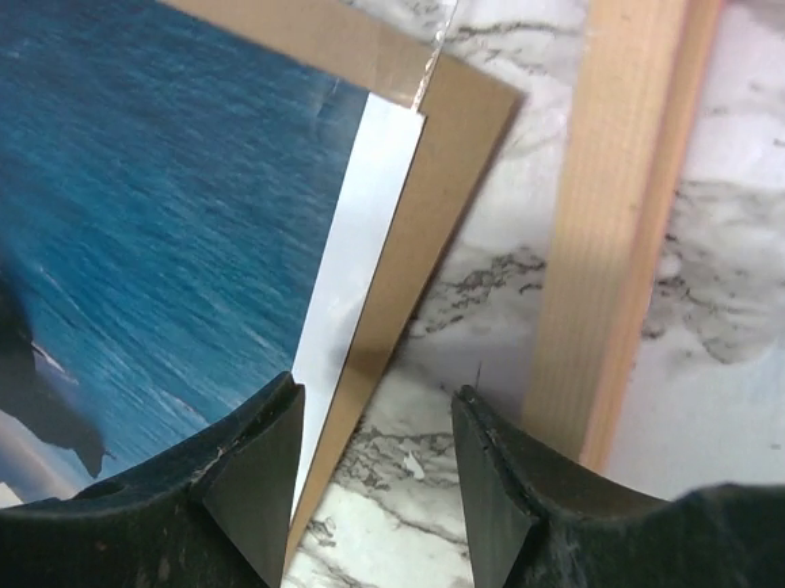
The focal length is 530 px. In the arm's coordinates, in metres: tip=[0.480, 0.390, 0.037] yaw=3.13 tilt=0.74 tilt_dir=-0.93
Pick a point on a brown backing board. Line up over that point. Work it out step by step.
Brown backing board: pixel (467, 107)
Spot straight below the gripper: (399, 381)
Error right in the image ≈ 0.022 m
Error up in the image ≈ 0.075 m
Image right, in the arm's axes = (cos(yaw), sin(yaw)) = (cos(3.13), sin(3.13)) = (-1.000, 0.012)
Image up, in the arm's axes = (-sin(yaw), cos(yaw)) = (-0.012, -1.000)
Move = error right * image right + error up * image up = 0.022 * (-1.000, 0.012) + 0.075 * (-0.012, -1.000) = (-0.023, -0.075) m
New position = tip + move = (0.480, 0.390) + (-0.023, -0.075) = (0.457, 0.315) m
Distance to move = sqrt((-0.023)^2 + (-0.075)^2) = 0.078 m
Already lined up (within 0.02 m)? 0.078 >= 0.02, so no
